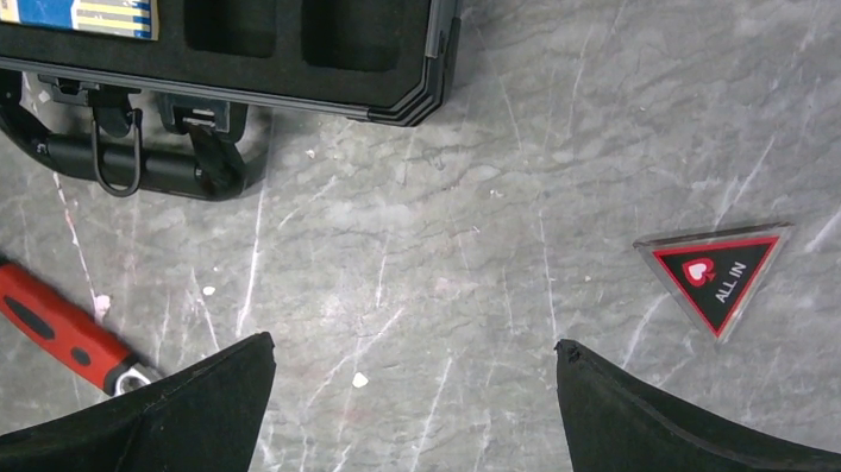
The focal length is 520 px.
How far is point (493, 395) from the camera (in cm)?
29.9
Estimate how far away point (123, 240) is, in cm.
31.3
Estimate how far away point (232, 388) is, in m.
0.121
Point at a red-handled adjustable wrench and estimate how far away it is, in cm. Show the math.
Location: (55, 323)
Endpoints: (0, 311), (31, 276)
Size in the image = √((31 - 0)² + (311 - 276)²) = 47 px
Actual size ≈ 3.0 cm
Depth = focal length · actual size / size in the image = 520 · 3.0 / 47 = 33.2 cm
